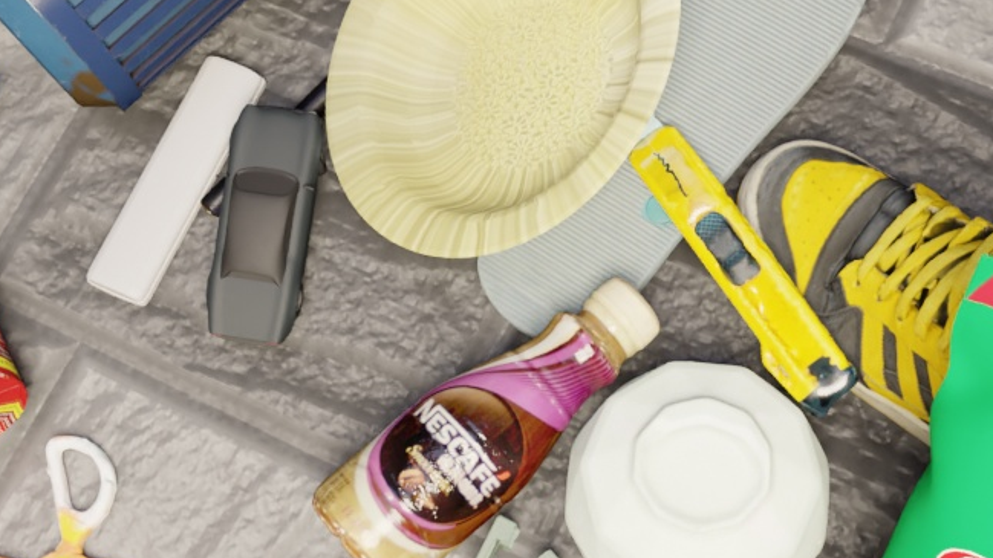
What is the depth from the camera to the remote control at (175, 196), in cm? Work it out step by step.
Opposite edges: (241, 64), (113, 295)
Physical span across the view ≈ 12.9 cm
Span in the image = √((241 − 113)² + (295 − 64)²) = 264 px
Focal length ≈ 1400 px
Distance from the camera = focal length × physical span ÷ span in the image = 1400 × 12.9 ÷ 264 = 68.4 cm
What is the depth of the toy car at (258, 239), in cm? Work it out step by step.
Opposite edges: (280, 106), (237, 340)
Physical span across the view ≈ 11.0 cm
Span in the image = √((280 − 237)² + (340 − 106)²) = 238 px
Distance from the camera = focal length × physical span ÷ span in the image = 1400 × 11.0 ÷ 238 = 64.7 cm
